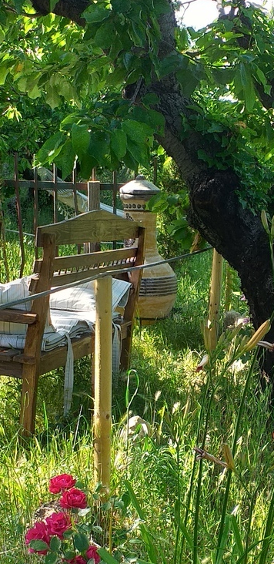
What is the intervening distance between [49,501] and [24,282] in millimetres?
1177

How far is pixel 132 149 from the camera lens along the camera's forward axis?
8.22ft

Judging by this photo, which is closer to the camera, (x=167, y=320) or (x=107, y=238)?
(x=107, y=238)

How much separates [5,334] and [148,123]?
1220mm

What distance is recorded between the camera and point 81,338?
12.5 feet

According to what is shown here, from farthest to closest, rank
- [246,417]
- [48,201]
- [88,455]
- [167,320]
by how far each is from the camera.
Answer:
[48,201] > [167,320] > [246,417] > [88,455]

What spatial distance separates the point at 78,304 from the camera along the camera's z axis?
4.57m

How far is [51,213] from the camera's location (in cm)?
1346

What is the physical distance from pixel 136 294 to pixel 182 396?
0.81 m

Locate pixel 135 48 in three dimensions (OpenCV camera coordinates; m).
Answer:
(0.00, -0.94, 2.95)

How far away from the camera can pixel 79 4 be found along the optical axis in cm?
353

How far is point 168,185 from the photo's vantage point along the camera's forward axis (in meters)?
7.67

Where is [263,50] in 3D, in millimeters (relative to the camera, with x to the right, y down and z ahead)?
(586, -1069, 3355)

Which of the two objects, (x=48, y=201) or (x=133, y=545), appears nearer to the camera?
(x=133, y=545)

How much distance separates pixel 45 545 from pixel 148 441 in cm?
98

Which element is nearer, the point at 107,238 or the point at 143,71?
the point at 143,71

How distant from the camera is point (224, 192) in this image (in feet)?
12.0

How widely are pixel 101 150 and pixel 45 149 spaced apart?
205 mm

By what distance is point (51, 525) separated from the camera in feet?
6.07

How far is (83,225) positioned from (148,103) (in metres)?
0.71

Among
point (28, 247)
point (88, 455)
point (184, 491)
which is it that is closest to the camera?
point (184, 491)

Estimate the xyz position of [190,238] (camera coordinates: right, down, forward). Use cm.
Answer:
(35, -28, 471)

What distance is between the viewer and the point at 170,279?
6101mm
